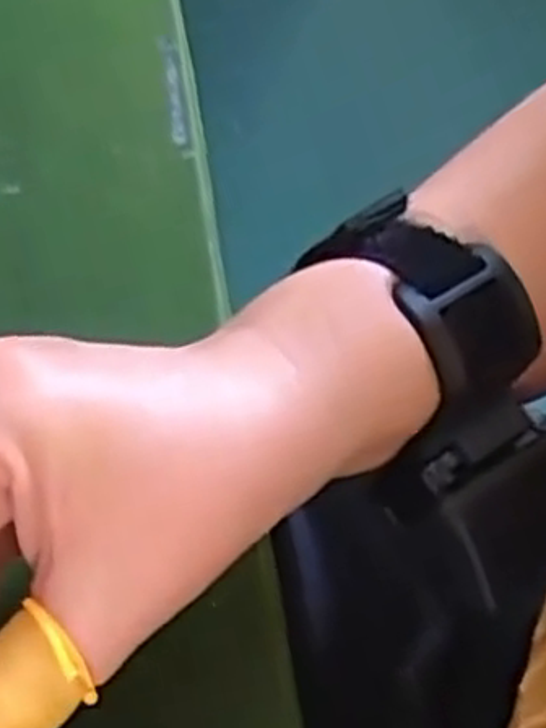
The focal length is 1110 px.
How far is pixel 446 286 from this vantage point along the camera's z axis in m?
0.26

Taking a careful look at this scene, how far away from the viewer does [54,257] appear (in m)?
0.37

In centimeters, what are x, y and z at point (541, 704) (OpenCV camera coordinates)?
(5.9, 7.6, 25.6)

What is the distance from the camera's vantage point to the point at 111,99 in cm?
136.3

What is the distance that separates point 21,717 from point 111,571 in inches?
1.22

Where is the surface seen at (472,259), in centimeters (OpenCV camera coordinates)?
(4.7, -2.5, 27.1)

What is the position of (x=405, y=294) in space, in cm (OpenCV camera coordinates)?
(3.0, -1.6, 26.1)

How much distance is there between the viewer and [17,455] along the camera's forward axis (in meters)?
0.20

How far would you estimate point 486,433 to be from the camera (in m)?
0.28

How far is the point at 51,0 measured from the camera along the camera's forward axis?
119.4 cm

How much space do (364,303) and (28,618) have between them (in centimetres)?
10.4

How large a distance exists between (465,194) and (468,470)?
71 millimetres

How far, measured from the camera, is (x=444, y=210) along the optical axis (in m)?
0.28

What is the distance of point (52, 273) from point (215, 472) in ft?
0.55

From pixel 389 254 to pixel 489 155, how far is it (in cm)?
6.1

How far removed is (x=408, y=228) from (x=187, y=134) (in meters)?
0.16

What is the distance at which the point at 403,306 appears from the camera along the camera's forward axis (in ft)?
0.85

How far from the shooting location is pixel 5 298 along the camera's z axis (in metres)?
0.35
